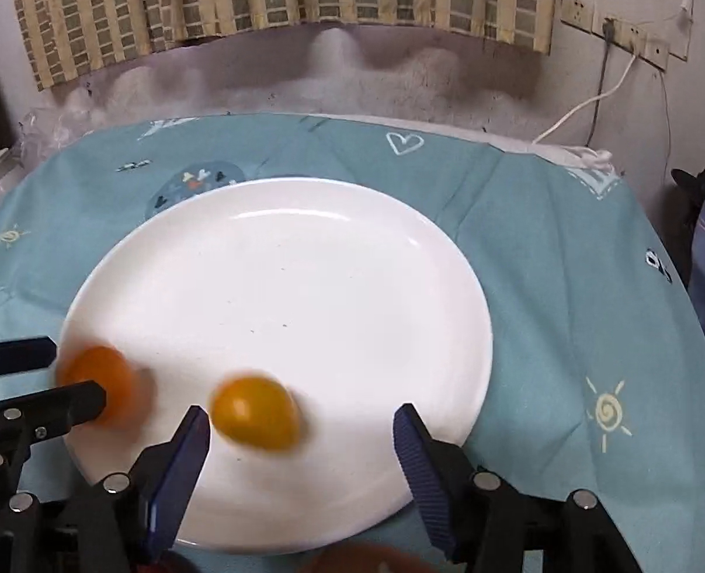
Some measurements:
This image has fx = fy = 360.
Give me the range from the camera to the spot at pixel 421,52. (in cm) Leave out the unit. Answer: 71.7
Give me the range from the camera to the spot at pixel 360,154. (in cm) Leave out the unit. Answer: 35.9
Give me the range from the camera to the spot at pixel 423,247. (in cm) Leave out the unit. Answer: 22.9
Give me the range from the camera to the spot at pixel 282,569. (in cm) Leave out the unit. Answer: 12.2
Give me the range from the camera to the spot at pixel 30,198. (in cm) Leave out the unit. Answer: 34.3
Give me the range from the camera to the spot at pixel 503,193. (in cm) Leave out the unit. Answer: 30.8
